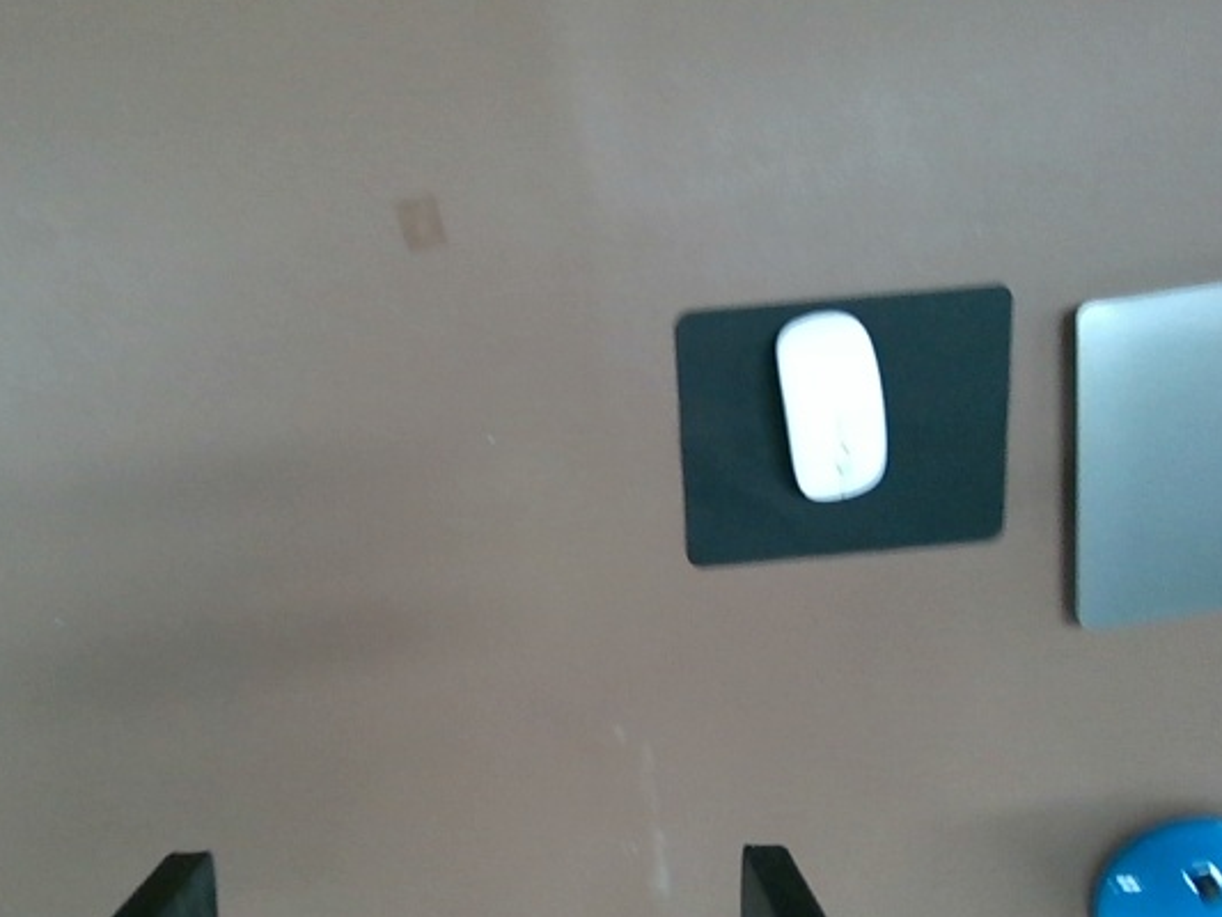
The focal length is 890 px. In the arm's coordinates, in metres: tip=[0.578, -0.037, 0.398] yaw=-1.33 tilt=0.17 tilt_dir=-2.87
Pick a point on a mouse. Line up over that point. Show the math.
Mouse: at (831, 402)
Spot straight below the gripper: (518, 460)
Offset right in the picture ≈ 0.190 m
Offset up in the picture ≈ 0.033 m
Picture right, in the arm's axes = (cos(yaw), sin(yaw)) = (cos(-1.33), sin(-1.33)) = (0.238, -0.971)
Picture up, in the arm's axes = (-sin(yaw), cos(yaw)) = (0.971, 0.238)
Move = offset right × picture right + offset up × picture up = 0.190 × (0.238, -0.971) + 0.033 × (0.971, 0.238) = (0.077, -0.177) m
New position = tip + move = (0.578, -0.037) + (0.077, -0.177) = (0.655, -0.214) m
Distance to move = √(0.077² + (-0.177)²) = 0.193 m
Lined up before the move (within 0.02 m)? 0.193 ≥ 0.02, so no
